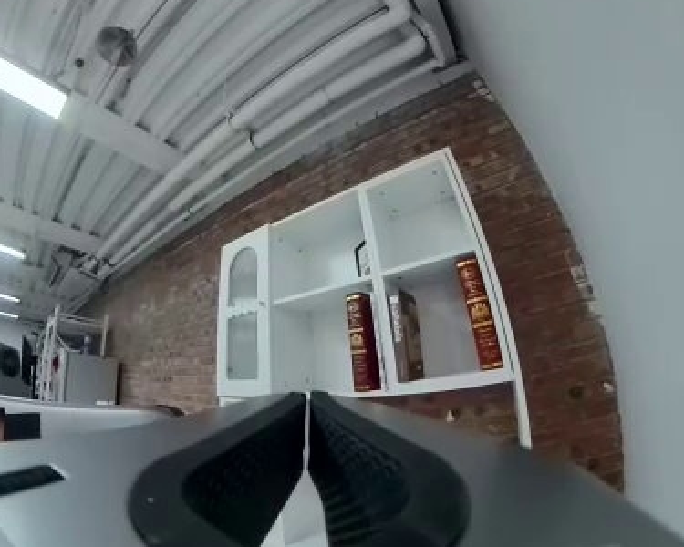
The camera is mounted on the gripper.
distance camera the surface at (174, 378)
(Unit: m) about 1.69 metres
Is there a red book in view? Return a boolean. true
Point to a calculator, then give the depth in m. not visible
